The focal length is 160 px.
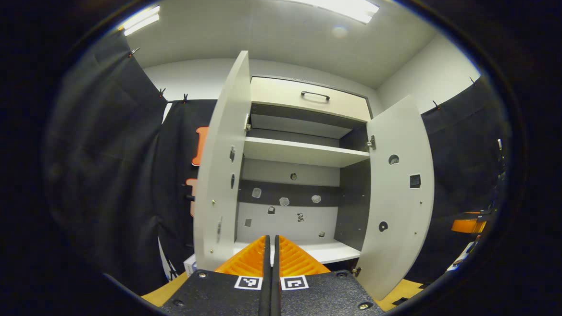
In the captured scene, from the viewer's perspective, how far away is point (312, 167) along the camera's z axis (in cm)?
77.2

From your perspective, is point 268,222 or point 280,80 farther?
point 268,222

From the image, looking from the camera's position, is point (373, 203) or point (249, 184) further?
point (249, 184)

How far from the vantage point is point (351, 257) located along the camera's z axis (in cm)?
44.2

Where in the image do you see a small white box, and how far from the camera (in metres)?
(190, 264), 0.340 metres

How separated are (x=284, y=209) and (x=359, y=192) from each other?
37.2cm

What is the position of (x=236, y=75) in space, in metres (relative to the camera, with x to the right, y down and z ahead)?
(-0.075, -0.165, 0.224)

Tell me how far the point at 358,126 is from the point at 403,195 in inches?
14.93

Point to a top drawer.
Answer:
(311, 98)

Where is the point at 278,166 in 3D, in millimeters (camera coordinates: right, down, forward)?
(-14, 46, 742)

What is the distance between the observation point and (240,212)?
0.687 m

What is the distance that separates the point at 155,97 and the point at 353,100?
4.148 ft

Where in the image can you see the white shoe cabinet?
[305,150]

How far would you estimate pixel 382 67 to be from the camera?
4.619 feet

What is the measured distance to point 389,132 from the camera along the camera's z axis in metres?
0.429

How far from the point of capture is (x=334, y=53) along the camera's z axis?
1444mm

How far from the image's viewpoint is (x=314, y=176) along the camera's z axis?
2.524 ft

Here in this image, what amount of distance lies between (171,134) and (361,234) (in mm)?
1286

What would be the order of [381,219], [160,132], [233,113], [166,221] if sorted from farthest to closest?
[160,132], [166,221], [381,219], [233,113]

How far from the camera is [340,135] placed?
0.748 m
